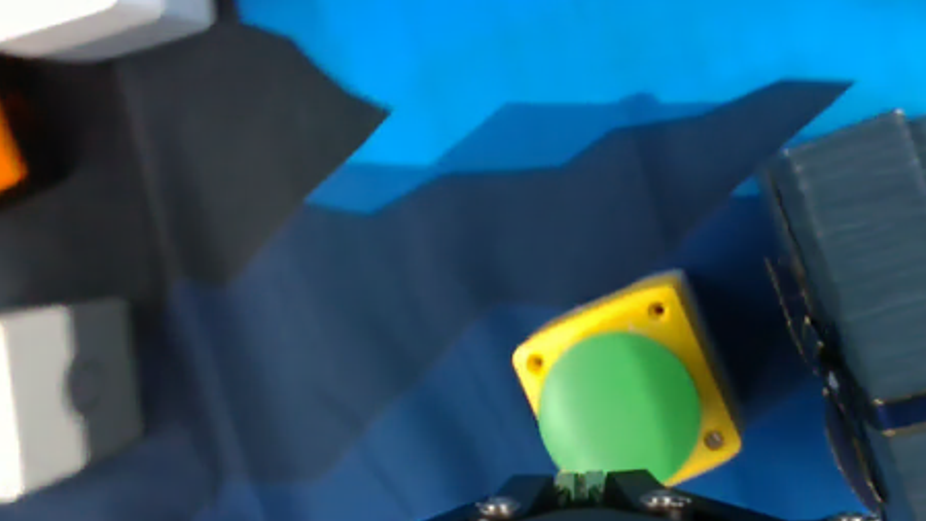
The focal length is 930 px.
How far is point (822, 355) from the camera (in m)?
0.298
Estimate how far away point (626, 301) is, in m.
0.358
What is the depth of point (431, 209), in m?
0.436
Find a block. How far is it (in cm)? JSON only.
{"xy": [31, 404], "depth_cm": 40.5}
